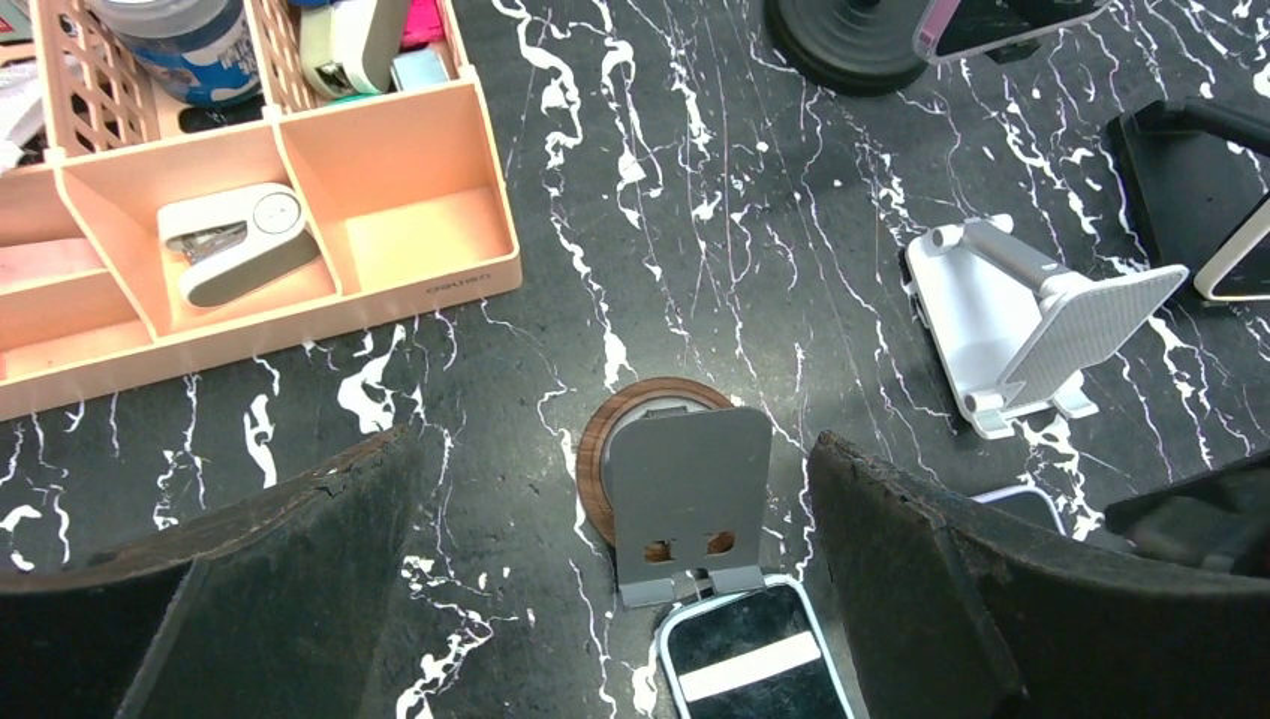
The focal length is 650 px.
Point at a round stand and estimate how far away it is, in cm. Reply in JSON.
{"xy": [843, 38], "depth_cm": 38.4}
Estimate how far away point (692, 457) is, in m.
0.269
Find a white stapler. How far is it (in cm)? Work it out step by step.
Location: (235, 228)
Endpoints: (188, 257), (303, 213)
Size in pixels = sqrt((303 - 188)^2 + (257 - 213)^2) = 123 px
Real size: about 5.5 cm
Distance from the camera = focal length * real size / size in pixels = 650 * 5.5 / 123 = 29.1 cm
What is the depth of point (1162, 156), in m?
0.398
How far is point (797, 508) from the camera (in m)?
0.333
